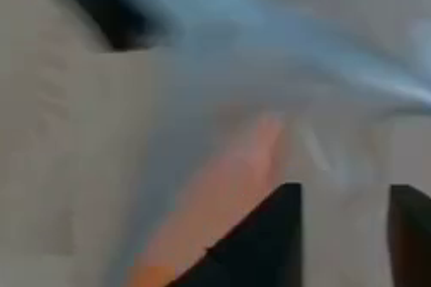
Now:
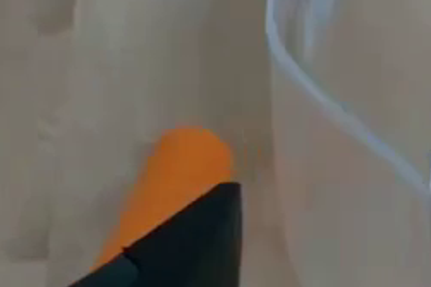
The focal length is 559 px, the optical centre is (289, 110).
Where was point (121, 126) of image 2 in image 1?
[143, 67]
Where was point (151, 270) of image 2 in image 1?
on the gripper
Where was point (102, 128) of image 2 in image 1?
[120, 70]
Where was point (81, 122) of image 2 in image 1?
[94, 64]
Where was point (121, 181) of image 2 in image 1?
[150, 144]
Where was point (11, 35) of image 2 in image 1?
out of view
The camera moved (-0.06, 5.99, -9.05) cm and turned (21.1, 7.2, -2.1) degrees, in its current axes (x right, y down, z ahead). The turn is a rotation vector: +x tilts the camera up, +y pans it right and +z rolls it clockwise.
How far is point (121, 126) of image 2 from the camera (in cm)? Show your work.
In image 1: (143, 67)
Lens distortion: small
With the camera's turn undone = (143, 67) rotated by (-21.1, -7.2, 2.1) degrees = (54, 273)
Parallax in y = 273 - 126 = 147 px
Pixels from centre = 273 - 110 = 163 px
Depth = (focal length · move down - pixels from centre · move ahead) / parallax = (559 · 5.99 - 163 · (-9.05)) / 147 = (3348.41 - (-1475.15)) / 147 = 4823.56 / 147 = 32.8 cm
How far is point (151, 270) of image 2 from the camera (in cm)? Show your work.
In image 1: it moves with the camera, so can't triangulate
Estimated depth ≈ 6.9 cm
